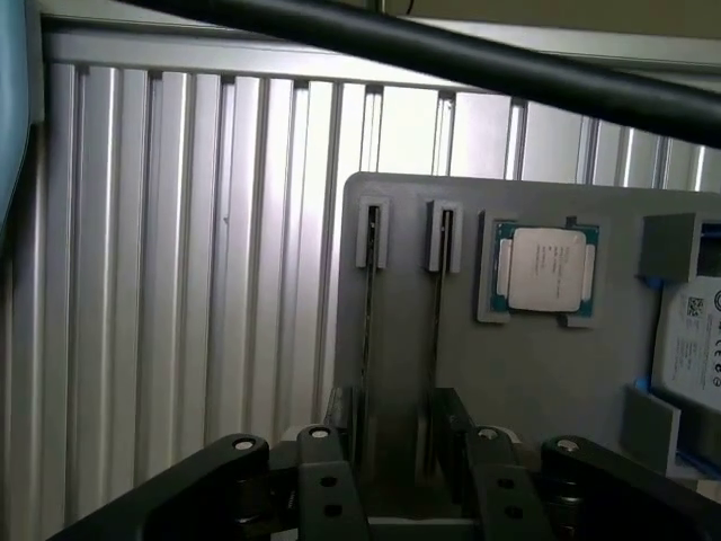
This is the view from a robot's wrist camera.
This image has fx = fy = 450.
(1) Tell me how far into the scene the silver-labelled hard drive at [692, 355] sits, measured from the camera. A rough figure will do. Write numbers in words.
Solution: Twenty-one centimetres
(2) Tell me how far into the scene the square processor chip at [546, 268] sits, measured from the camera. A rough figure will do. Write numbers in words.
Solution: Twenty-two centimetres
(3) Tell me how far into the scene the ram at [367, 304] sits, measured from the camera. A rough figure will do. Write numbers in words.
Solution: Twenty-four centimetres
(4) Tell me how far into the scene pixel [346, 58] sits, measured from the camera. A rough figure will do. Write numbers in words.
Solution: Twenty-four centimetres
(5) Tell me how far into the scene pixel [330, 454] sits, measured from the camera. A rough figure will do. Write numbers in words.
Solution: Ten centimetres
